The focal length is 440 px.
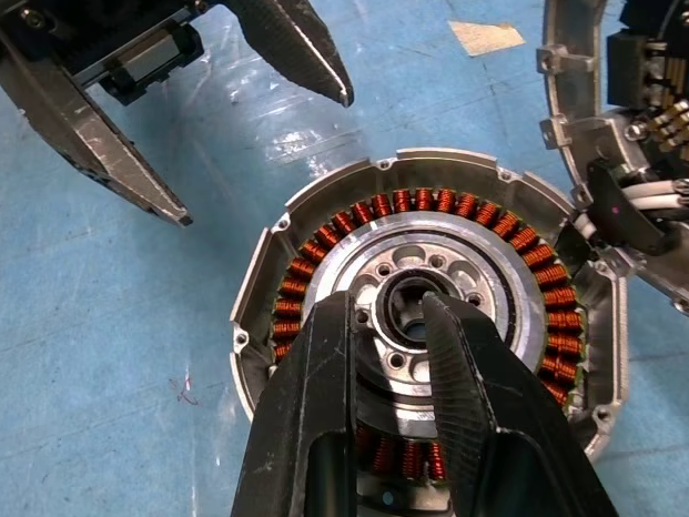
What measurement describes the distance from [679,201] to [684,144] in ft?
0.033

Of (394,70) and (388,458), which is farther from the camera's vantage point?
(394,70)

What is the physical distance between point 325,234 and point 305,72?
0.045m

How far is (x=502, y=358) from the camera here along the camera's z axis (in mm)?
71

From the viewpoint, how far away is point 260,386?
0.354ft

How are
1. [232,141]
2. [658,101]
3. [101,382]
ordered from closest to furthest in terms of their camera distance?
1. [658,101]
2. [101,382]
3. [232,141]

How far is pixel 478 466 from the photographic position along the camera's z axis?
0.064 m

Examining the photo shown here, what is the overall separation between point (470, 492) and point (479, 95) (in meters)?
0.146

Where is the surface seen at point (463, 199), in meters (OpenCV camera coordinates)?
(0.033, -0.016, 0.121)

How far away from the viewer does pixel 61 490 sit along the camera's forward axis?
128 mm

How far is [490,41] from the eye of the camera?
7.18 inches

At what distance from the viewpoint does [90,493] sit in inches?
4.97

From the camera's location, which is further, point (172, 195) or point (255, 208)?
point (255, 208)

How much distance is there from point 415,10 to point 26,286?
20.4 centimetres

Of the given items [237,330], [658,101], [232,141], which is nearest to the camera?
[658,101]

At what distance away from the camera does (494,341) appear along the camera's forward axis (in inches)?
3.00

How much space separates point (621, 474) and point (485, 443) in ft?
0.218

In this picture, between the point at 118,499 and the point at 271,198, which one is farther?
the point at 271,198

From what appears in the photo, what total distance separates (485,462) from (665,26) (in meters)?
0.076

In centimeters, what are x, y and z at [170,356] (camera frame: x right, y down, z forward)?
(-5.7, 3.2, 14.2)

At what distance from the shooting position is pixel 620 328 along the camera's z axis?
91 mm

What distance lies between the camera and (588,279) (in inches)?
4.10

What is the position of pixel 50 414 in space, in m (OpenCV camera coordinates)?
(-0.096, 0.051, 0.140)
